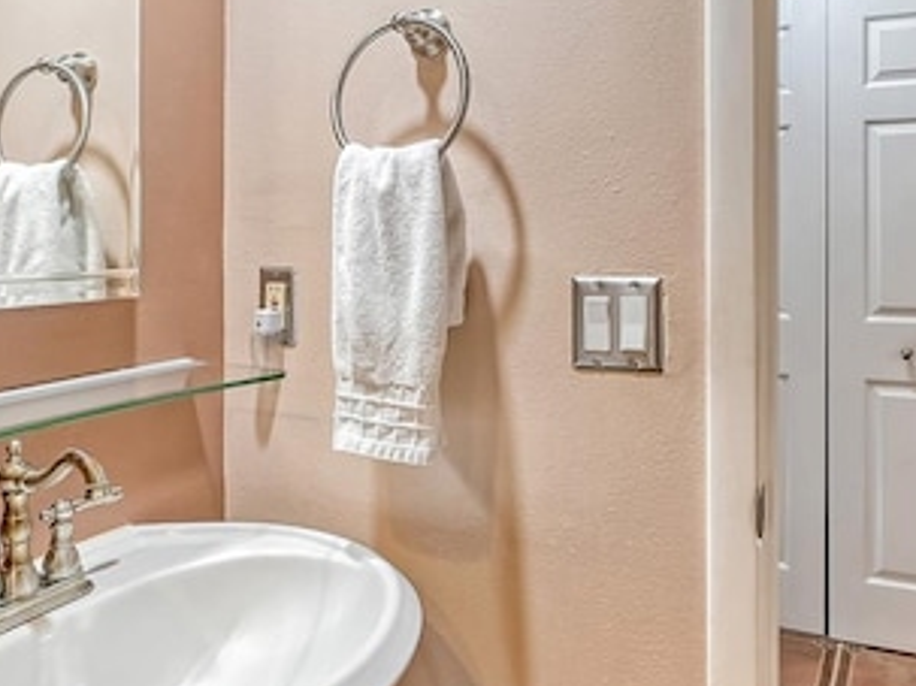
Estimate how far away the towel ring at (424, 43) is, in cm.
122.2
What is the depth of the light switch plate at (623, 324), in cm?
113.0
